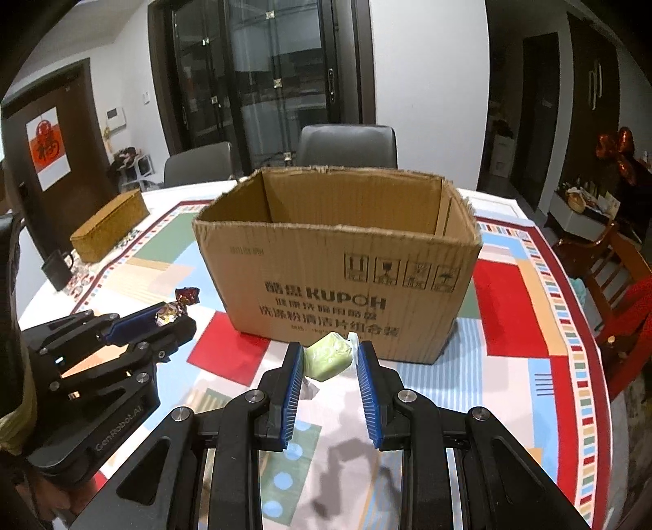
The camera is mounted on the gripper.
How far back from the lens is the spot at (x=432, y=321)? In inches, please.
roughly 7.6 inches
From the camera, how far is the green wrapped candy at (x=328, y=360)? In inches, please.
roughly 4.7 inches
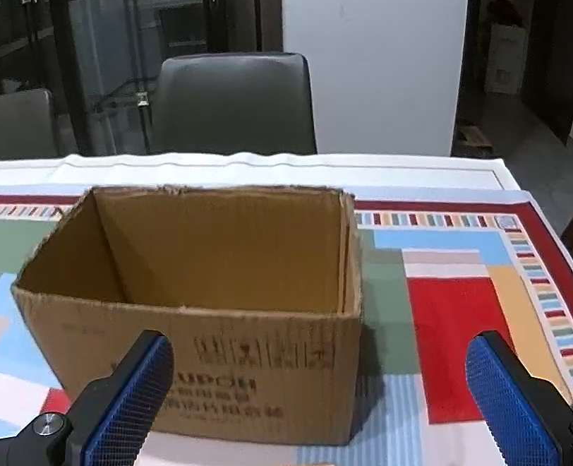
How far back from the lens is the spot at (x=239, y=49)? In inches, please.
roughly 57.1 inches
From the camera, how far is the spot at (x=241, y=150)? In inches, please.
roughly 38.3 inches
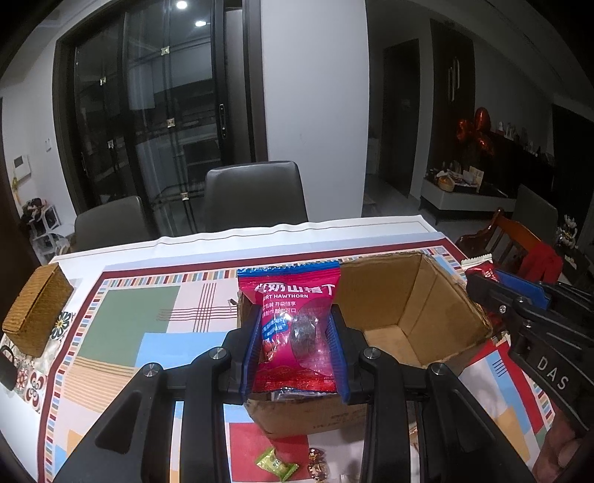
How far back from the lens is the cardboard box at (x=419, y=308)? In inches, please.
roughly 11.0 inches
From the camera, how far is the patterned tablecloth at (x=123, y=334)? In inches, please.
roughly 12.8 inches
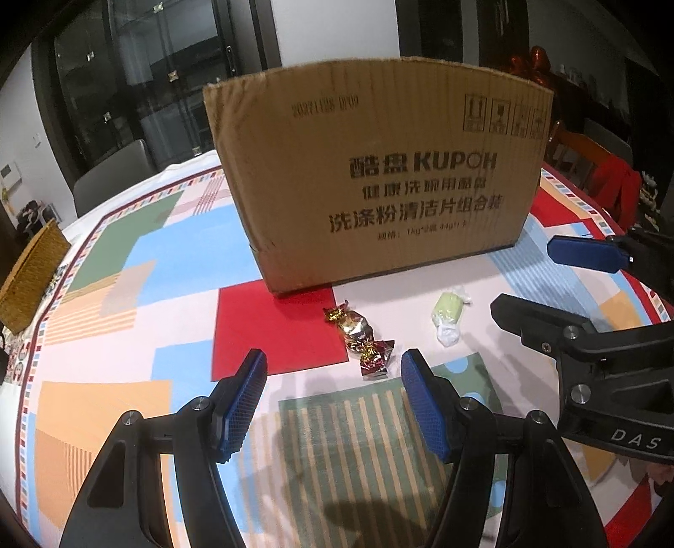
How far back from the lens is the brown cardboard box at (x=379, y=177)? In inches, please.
roughly 5.4 inches
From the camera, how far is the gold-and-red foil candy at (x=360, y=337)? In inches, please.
roughly 6.0 inches
